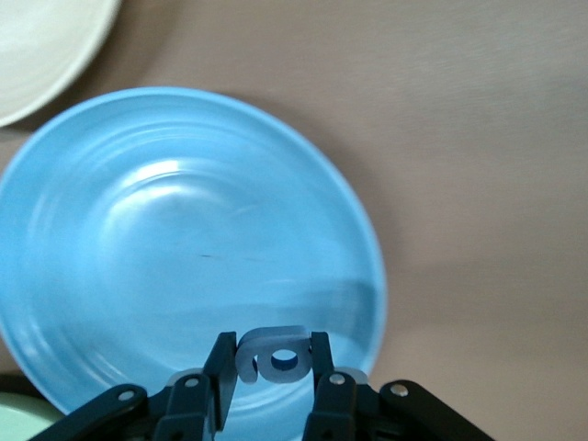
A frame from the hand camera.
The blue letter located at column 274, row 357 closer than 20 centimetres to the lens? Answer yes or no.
Yes
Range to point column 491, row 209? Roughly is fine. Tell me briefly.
Approximately 18 centimetres.
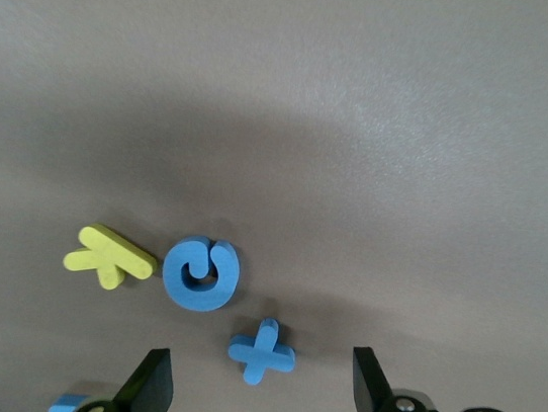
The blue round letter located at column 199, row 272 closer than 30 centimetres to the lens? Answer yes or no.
Yes
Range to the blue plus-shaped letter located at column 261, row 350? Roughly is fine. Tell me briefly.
Approximately 17 centimetres.
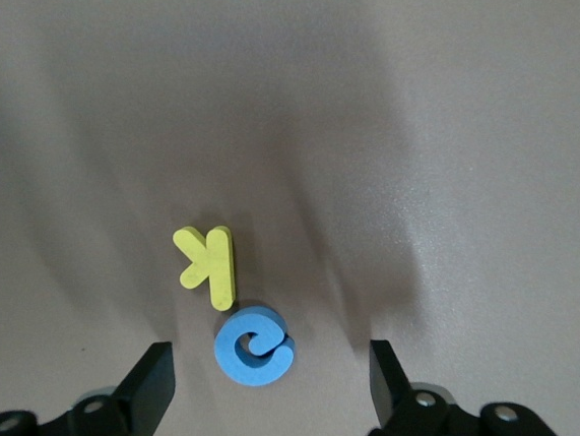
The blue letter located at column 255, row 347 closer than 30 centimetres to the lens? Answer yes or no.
Yes
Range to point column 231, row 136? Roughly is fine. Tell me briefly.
Approximately 16 centimetres.
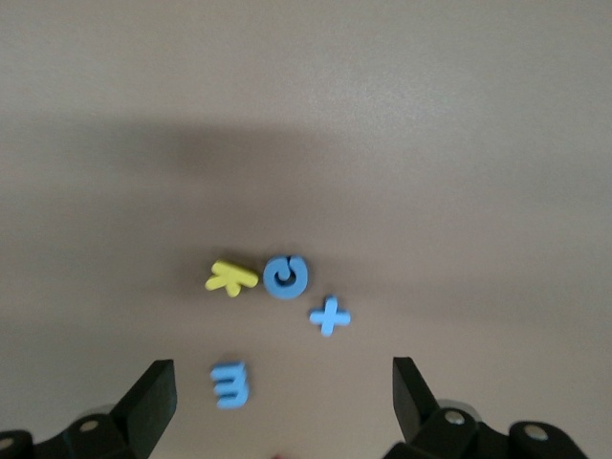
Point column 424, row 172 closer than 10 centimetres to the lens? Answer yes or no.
No
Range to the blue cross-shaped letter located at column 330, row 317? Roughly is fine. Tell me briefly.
Approximately 27 centimetres.
